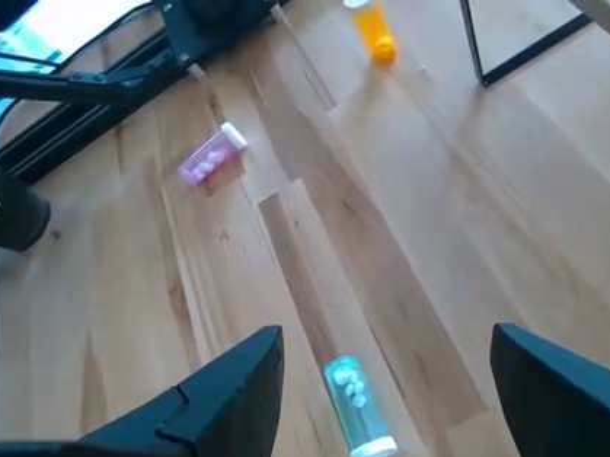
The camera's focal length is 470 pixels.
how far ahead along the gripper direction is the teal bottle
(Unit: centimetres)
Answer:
14.1 cm along the approach axis.
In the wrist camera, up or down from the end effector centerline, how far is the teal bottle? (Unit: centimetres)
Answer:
The teal bottle is 13.0 cm down.
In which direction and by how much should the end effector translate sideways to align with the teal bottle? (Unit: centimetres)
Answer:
Looks like 0.6 cm left.
